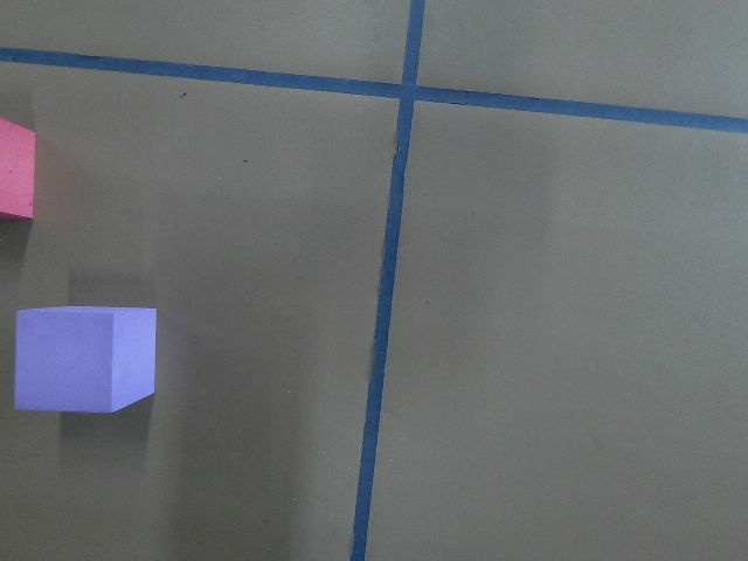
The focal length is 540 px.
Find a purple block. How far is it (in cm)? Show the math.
Position in the image: (84, 359)
Endpoints: (85, 306), (85, 413)
Apparent size = 413 - 306 = 107 px
True size ≈ 6.3 cm
Distance = focal length * true size / apparent size = 540 * 6.3 / 107 = 31.8 cm
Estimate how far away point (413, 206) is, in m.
0.380
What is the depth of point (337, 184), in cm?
38.1
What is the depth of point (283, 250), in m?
0.381
